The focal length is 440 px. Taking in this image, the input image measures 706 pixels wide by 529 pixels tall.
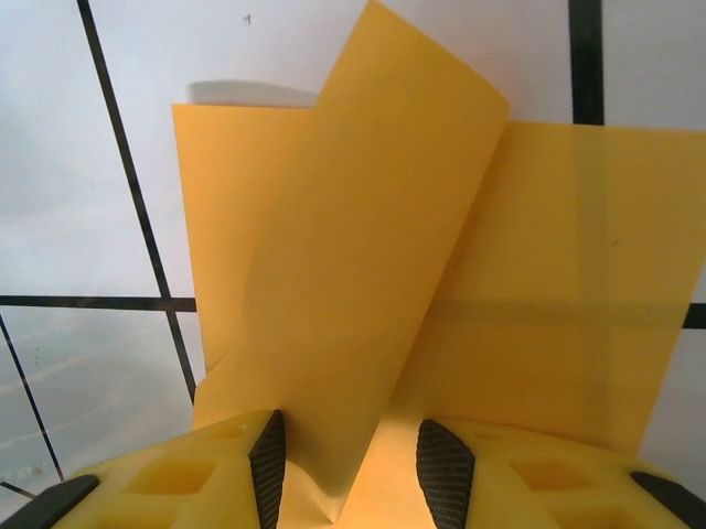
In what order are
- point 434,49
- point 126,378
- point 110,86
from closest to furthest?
point 434,49 → point 110,86 → point 126,378

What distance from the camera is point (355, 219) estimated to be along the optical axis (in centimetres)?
7.4

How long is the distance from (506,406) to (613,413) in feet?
0.052

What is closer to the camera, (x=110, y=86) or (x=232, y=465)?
(x=232, y=465)

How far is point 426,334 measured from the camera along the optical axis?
3.04 inches

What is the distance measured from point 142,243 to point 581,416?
0.099 metres

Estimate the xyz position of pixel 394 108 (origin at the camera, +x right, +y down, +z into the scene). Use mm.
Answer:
(6, -24, 66)

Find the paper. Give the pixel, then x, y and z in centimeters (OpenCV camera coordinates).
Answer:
(530, 276), at (2.7, 0.1, 6.6)

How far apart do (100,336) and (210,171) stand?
0.236ft

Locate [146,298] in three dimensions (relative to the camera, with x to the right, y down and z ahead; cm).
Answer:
(-5.3, 0.7, 11.1)

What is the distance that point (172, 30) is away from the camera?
0.082m

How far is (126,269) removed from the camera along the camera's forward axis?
0.111m

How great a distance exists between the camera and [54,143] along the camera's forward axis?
4.29 inches

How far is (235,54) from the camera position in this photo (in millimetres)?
78

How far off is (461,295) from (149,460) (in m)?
0.056

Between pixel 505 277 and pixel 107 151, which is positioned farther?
pixel 107 151

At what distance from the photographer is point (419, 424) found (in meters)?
0.082

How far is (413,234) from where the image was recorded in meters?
0.070
